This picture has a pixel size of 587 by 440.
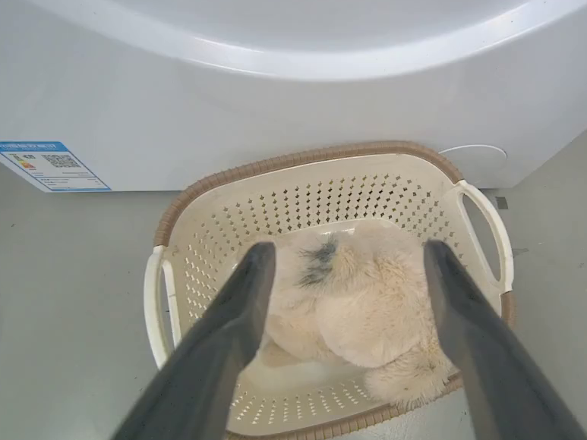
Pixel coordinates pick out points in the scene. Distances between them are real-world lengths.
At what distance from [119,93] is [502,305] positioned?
36.8 cm

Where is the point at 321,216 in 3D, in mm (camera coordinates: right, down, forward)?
(34, -4, 469)

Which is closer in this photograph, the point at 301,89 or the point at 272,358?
the point at 301,89

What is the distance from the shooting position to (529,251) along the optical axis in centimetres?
48.1

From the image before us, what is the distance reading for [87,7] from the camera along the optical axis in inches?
10.12

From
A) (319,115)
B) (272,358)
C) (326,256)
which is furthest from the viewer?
(272,358)

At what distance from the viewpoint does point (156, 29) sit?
274 millimetres

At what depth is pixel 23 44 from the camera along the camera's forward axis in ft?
0.901

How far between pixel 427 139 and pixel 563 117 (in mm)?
136

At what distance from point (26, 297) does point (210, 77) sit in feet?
1.201

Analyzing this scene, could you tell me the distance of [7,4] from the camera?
24.6cm

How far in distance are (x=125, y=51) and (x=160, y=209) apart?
26.2 cm

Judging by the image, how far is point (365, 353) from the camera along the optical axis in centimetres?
28.6

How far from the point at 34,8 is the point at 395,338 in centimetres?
32.4

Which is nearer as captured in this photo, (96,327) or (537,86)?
(537,86)

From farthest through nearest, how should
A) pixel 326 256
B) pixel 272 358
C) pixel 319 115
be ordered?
1. pixel 272 358
2. pixel 319 115
3. pixel 326 256

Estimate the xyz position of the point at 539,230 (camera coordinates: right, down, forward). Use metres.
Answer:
(0.362, 0.015, 0.493)

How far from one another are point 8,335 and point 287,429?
36.4 cm

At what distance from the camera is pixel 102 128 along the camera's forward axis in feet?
1.197

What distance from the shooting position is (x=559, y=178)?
52.4 centimetres

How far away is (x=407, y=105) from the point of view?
31.8 cm

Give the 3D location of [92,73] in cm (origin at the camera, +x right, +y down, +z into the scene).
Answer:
(-14.7, -10.8, 29.9)

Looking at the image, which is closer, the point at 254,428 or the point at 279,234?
the point at 254,428
